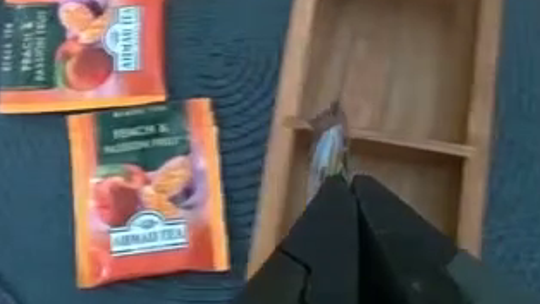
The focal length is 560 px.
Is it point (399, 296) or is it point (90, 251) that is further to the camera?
point (90, 251)

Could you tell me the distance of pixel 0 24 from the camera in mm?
270

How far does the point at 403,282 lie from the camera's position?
2.68 inches

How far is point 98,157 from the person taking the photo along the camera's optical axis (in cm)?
25.6

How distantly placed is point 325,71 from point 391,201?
16.8 cm

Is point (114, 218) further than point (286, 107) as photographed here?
Yes

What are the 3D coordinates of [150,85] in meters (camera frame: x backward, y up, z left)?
(-0.260, 0.031, 0.055)

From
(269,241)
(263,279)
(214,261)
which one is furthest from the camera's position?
(214,261)

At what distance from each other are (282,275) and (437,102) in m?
0.20

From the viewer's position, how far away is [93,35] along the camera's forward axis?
10.44 inches

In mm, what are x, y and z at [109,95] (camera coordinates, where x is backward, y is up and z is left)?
(-260, 26, 74)

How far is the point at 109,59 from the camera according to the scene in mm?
263

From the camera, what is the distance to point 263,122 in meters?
0.26

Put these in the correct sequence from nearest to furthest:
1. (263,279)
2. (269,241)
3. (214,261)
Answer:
(263,279)
(269,241)
(214,261)

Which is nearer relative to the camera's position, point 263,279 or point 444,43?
point 263,279

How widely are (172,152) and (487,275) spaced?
19.9 centimetres

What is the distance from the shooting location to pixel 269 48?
0.27 m

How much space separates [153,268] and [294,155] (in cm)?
8.4

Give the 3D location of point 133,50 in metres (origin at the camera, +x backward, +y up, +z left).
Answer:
(-0.263, 0.048, 0.064)

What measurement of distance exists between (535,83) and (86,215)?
21.3cm

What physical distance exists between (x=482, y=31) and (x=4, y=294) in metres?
0.23

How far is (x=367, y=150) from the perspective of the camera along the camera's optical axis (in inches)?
9.22

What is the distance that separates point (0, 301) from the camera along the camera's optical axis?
24.9cm
